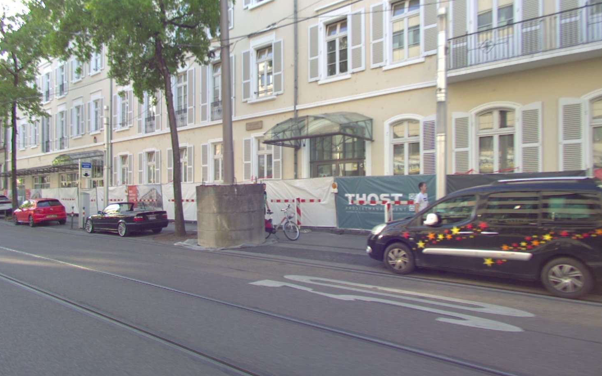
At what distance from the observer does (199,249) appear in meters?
11.9

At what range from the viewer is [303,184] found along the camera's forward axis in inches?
608

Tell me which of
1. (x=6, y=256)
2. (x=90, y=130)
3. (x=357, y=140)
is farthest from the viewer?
(x=90, y=130)

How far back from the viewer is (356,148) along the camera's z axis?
1532 cm

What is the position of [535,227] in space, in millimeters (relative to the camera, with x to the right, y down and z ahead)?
(3707, 612, 6925)

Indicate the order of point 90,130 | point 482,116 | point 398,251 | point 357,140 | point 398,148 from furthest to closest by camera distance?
point 90,130, point 357,140, point 398,148, point 482,116, point 398,251

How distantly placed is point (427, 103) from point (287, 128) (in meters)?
4.80

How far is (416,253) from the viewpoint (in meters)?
8.22

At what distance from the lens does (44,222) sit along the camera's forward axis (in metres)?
20.1

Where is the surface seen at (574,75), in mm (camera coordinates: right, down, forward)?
(7049, -2850, 11385)

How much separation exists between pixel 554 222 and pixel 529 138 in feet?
19.5

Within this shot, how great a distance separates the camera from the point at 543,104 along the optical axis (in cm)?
1178

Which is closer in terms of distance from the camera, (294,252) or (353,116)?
(294,252)

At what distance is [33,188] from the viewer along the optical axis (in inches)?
1330

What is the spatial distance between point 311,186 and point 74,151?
71.9 ft

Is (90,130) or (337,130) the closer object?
(337,130)

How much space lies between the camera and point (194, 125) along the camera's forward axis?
67.2ft

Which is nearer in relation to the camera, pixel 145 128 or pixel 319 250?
pixel 319 250

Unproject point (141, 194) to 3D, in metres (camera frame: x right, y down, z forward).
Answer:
(-8.81, 0.35, 21.83)

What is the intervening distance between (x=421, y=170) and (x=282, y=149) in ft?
19.4

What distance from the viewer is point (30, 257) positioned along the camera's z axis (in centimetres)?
964

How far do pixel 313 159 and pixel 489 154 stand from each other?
6.26 metres

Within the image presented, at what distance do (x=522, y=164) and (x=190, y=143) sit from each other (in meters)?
14.8
